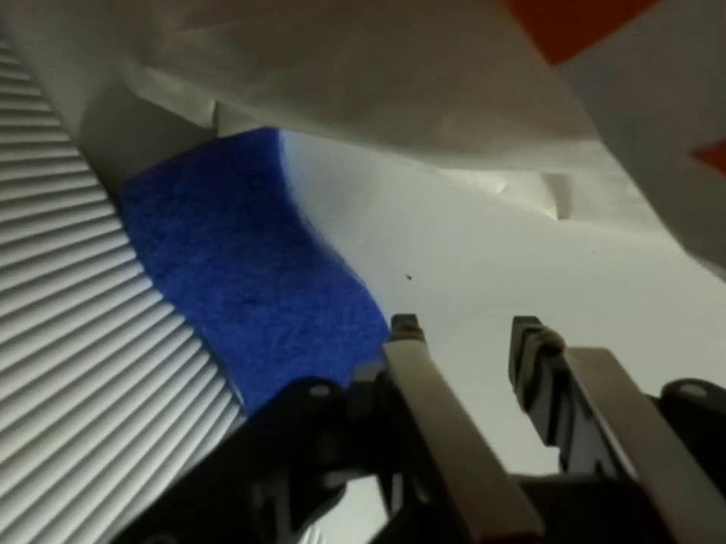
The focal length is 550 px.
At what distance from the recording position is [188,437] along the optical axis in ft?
0.628

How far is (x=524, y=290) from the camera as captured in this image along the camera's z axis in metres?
0.204

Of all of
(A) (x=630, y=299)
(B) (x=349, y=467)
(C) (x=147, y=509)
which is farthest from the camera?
(A) (x=630, y=299)

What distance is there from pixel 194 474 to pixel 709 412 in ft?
0.331

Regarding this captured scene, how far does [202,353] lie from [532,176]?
0.448 ft

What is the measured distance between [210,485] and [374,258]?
0.135m

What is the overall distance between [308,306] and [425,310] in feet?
0.148

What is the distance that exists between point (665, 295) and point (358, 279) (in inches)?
4.33

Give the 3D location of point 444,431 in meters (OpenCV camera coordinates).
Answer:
(0.014, 0.028, 0.096)

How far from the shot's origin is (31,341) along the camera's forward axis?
0.538 ft

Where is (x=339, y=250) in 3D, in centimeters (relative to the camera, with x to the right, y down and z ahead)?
(-0.9, -0.8, 21.4)

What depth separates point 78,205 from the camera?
0.199 metres

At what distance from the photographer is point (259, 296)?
0.211 m

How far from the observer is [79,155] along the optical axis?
0.693 ft

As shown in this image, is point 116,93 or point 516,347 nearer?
point 516,347

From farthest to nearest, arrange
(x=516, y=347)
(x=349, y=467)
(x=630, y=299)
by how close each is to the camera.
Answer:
1. (x=630, y=299)
2. (x=516, y=347)
3. (x=349, y=467)

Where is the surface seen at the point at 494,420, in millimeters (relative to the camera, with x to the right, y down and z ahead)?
(53, 60, 223)

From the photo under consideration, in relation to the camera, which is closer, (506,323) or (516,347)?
(516,347)

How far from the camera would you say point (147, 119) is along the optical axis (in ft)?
0.696

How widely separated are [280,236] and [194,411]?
0.070m

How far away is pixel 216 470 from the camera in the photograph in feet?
0.294

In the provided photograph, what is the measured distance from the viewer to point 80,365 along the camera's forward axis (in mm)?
173

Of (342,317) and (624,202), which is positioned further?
(342,317)
